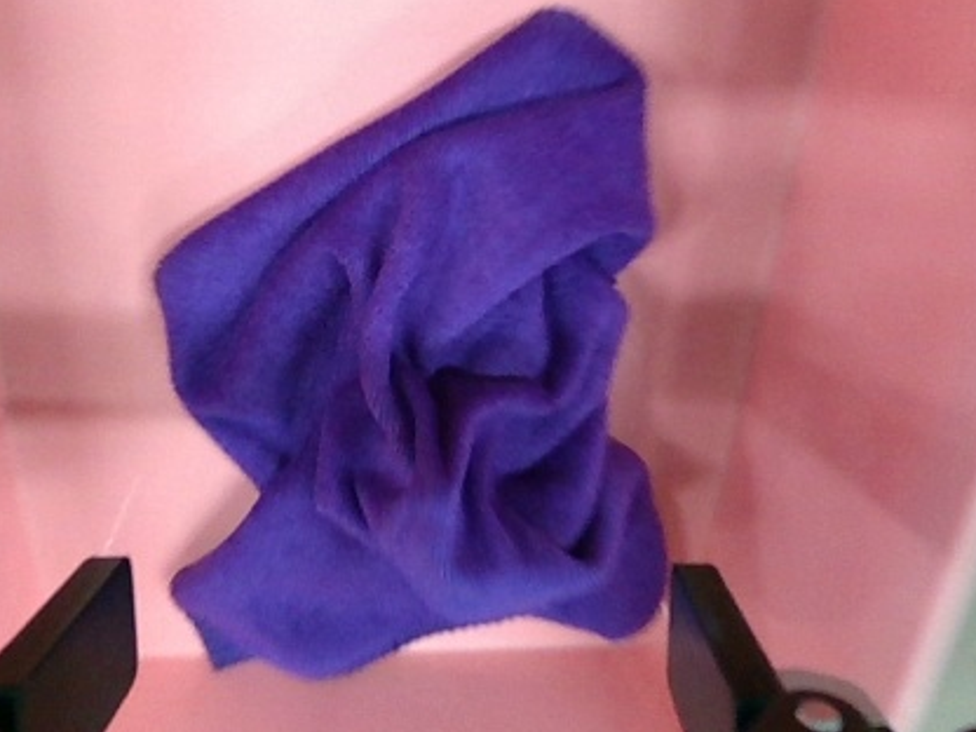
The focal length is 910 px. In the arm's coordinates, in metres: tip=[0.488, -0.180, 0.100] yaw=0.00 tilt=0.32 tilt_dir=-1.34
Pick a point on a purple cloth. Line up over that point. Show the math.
Purple cloth: pixel (397, 320)
Where the gripper would land: (404, 376)
Gap right in the image ≈ -0.001 m
Gap up in the image ≈ 0.015 m
Image right, in the arm's axes = (cos(yaw), sin(yaw)) = (cos(0.00), sin(0.00)) = (1.000, 0.000)
Image up, in the arm's axes = (-sin(yaw), cos(yaw)) = (0.000, 1.000)
Move = gap right × image right + gap up × image up = -0.001 × (1.000, 0.000) + 0.015 × (0.000, 1.000) = (-0.001, 0.015) m
New position = tip + move = (0.488, -0.180) + (-0.001, 0.015) = (0.487, -0.165) m
Length of the move = √((-0.001)² + 0.015²) = 0.015 m
Already lined up (within 0.02 m)? 0.015 < 0.02, so yes
